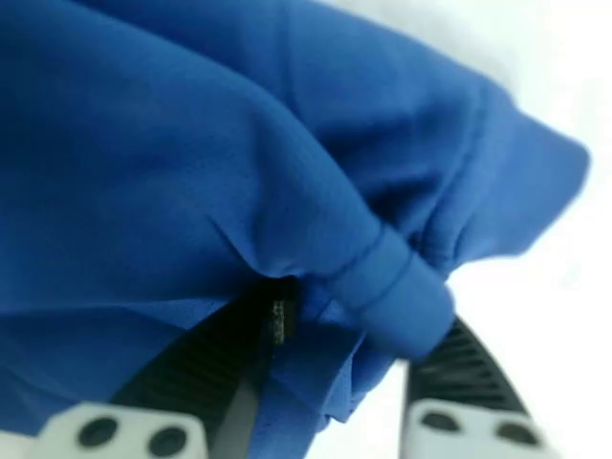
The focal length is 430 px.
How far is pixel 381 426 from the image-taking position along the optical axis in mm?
162

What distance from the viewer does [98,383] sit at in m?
0.139

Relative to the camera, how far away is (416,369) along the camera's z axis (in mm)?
91

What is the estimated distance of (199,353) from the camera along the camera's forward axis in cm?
9.5

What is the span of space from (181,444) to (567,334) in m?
0.107

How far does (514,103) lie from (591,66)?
15 mm

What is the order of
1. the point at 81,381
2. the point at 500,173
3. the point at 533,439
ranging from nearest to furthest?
the point at 533,439 < the point at 500,173 < the point at 81,381

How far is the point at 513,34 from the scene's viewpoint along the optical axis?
79 mm

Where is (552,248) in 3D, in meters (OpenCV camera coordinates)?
(0.058, 0.004, 0.106)

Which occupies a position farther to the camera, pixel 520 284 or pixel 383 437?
pixel 383 437

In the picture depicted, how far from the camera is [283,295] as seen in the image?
120mm

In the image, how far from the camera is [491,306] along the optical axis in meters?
0.118

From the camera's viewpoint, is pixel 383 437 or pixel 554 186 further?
pixel 383 437

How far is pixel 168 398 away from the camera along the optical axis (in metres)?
0.083

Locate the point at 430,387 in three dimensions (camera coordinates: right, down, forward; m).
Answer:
(0.023, 0.031, 0.086)

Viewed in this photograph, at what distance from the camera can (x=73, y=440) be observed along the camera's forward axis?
0.069 meters

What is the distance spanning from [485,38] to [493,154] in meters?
0.024

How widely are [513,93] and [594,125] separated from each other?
0.019 meters

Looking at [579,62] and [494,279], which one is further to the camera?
[494,279]

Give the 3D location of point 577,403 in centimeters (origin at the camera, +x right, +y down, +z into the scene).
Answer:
(8.7, 5.7, 14.3)

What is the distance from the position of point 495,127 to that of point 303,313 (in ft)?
0.231

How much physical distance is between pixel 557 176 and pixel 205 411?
0.289ft

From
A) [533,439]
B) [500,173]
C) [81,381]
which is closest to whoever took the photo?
[533,439]
